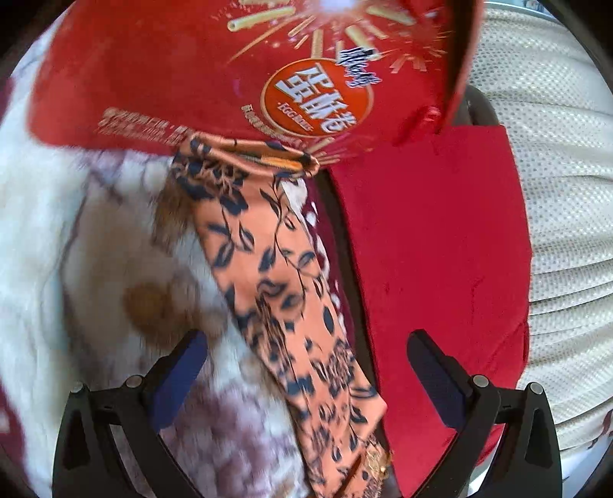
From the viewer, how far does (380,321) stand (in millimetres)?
377

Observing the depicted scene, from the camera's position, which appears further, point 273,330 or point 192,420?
point 273,330

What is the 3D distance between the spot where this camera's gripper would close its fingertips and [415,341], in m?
0.062

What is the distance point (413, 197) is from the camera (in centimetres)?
35.0

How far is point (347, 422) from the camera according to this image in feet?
0.791

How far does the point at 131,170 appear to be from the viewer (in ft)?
0.306

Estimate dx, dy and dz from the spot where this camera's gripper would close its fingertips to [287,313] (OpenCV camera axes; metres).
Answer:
(-0.014, 0.008, 0.060)

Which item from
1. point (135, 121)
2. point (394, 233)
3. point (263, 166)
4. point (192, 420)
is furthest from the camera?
point (394, 233)

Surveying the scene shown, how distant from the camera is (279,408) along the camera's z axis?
16.2 cm

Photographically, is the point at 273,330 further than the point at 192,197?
Yes

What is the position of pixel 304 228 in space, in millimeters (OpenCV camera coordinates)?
(-1, -33, 233)

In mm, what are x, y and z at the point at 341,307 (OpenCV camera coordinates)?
(49, 60, 310)

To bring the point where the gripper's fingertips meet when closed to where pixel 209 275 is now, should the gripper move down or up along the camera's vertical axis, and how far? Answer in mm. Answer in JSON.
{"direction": "up", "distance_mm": 27}

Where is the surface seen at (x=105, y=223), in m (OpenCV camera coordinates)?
(-0.094, -0.018, 0.080)

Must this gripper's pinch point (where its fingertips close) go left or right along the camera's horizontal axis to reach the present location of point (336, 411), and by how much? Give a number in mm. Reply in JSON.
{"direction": "right", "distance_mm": 36}

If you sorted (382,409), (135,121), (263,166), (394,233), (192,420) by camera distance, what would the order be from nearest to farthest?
(135,121), (192,420), (263,166), (382,409), (394,233)

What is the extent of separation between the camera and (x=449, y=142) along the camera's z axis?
340 millimetres

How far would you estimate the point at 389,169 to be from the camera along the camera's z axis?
33.6 centimetres

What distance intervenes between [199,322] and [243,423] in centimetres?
7.9

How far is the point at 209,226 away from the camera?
0.441ft

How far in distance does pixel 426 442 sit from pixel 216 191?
74.4cm

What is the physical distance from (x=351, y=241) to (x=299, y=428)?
262 millimetres

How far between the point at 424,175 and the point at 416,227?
9.3cm

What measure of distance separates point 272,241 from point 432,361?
14.7 cm

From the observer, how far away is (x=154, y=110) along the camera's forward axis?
75mm

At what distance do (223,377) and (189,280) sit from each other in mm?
64
